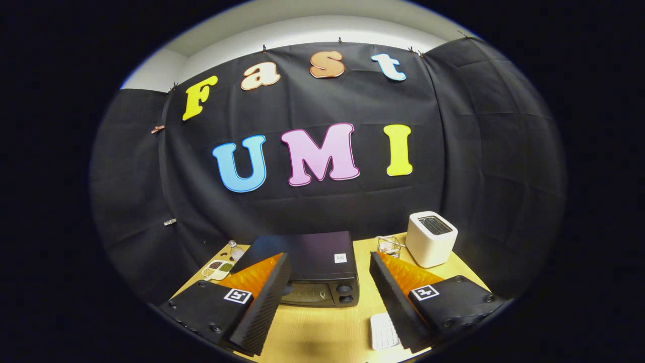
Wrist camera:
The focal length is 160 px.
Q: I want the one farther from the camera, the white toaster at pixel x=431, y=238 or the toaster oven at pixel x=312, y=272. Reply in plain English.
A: I think the white toaster.
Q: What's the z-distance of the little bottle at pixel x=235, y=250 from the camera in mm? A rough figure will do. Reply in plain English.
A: It's roughly 503 millimeters from the lens.
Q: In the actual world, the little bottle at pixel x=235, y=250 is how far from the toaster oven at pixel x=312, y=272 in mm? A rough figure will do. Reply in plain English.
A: Roughly 364 millimeters.
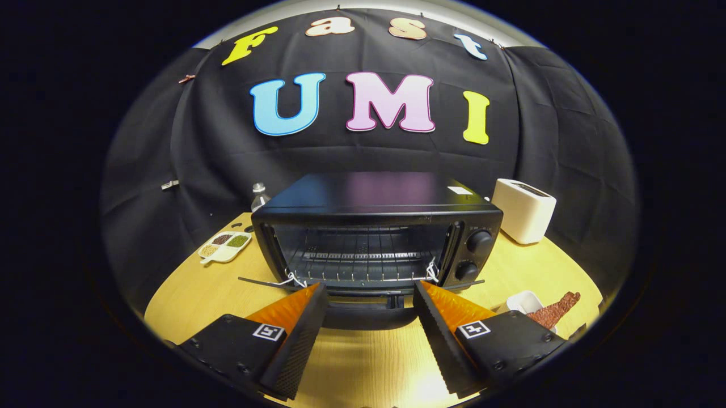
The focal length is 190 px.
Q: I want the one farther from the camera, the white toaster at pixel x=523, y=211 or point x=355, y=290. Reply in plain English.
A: I think the white toaster at pixel x=523, y=211.
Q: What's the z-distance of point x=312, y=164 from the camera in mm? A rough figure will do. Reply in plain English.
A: It's roughly 666 millimeters from the lens.
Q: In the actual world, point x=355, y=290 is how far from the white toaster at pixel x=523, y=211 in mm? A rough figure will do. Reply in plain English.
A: Roughly 469 millimeters.
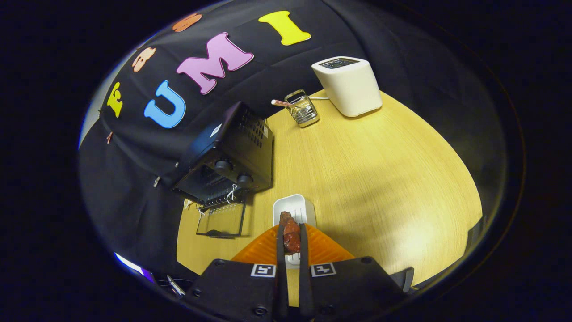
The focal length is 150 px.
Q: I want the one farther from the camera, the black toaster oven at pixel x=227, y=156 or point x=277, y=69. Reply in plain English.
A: I think point x=277, y=69.
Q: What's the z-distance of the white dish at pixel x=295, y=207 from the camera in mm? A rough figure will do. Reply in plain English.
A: It's roughly 257 millimeters from the lens.
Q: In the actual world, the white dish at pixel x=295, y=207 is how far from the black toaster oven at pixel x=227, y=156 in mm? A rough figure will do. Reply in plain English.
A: Roughly 168 millimeters.
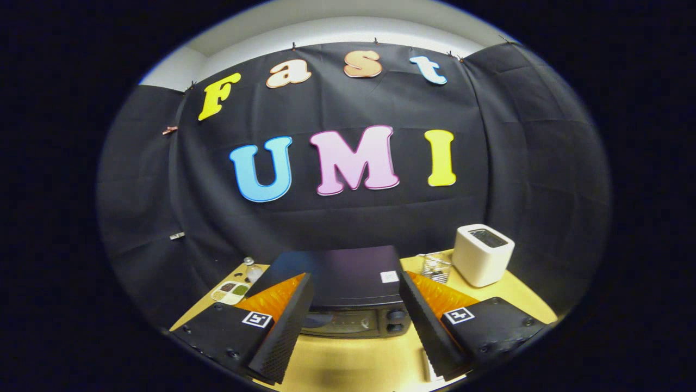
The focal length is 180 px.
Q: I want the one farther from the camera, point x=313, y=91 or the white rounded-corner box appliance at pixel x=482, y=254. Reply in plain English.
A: I think point x=313, y=91.
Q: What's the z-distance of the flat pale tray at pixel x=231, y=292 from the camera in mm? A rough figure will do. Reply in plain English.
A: It's roughly 475 millimeters from the lens.
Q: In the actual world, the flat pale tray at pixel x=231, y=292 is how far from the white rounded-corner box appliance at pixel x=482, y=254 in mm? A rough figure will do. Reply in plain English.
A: Roughly 847 millimeters.
